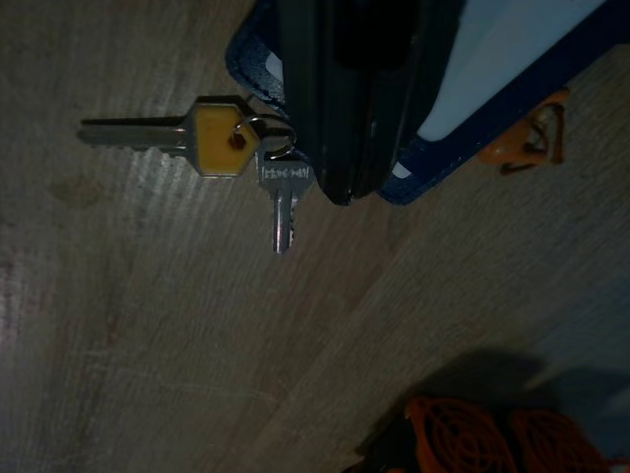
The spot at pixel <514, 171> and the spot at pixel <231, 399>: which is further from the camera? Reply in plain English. The spot at pixel <231, 399> lies farther out.
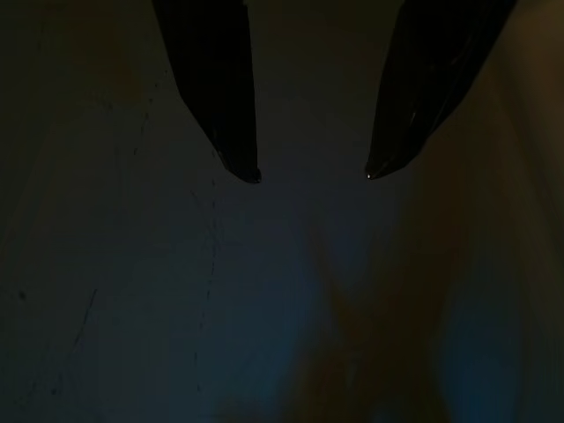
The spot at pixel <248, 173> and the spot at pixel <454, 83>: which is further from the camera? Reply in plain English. The spot at pixel <248, 173> lies farther out.
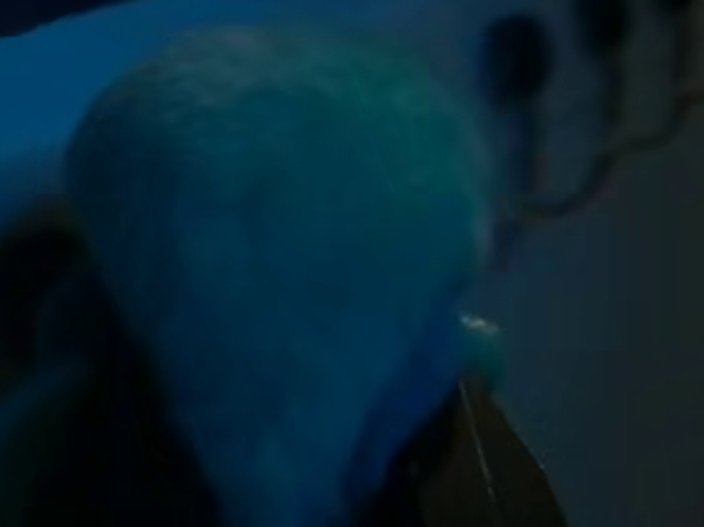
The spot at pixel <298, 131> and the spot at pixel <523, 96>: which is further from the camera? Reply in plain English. The spot at pixel <523, 96> lies farther out.
